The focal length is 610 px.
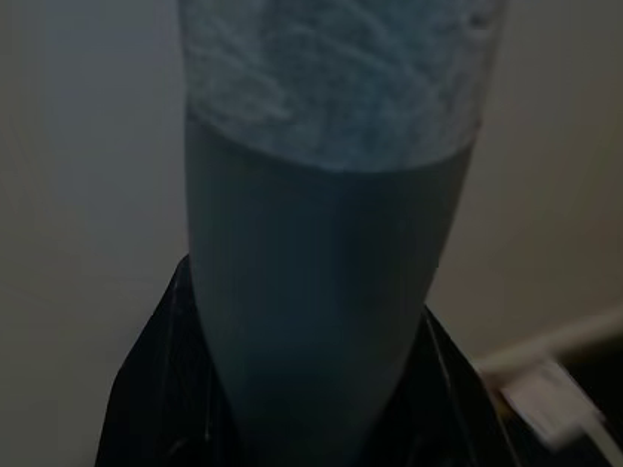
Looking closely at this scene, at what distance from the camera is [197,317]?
7.4 cm

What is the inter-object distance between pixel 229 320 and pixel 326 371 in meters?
0.011

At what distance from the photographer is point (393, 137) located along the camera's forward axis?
53 mm

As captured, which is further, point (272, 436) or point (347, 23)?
point (272, 436)

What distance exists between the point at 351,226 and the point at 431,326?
0.096 feet

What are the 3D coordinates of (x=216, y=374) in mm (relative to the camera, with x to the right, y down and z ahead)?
(-11, 16, 69)

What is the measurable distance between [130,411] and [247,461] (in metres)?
0.015

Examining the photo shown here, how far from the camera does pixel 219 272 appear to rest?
60 millimetres

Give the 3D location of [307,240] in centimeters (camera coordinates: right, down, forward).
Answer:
(0.0, 0.1, 5.4)

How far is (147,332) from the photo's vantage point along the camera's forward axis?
0.244 ft

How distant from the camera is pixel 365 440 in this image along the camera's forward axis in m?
0.072

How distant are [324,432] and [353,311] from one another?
17 millimetres

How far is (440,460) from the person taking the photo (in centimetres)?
6.6

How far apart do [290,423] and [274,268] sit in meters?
0.020

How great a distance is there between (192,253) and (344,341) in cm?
1.8

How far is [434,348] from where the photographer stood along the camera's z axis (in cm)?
7.5

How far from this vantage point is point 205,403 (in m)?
0.066

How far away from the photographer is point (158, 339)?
0.072m

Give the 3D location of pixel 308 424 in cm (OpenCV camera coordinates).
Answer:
(0.0, 2.0, 6.6)
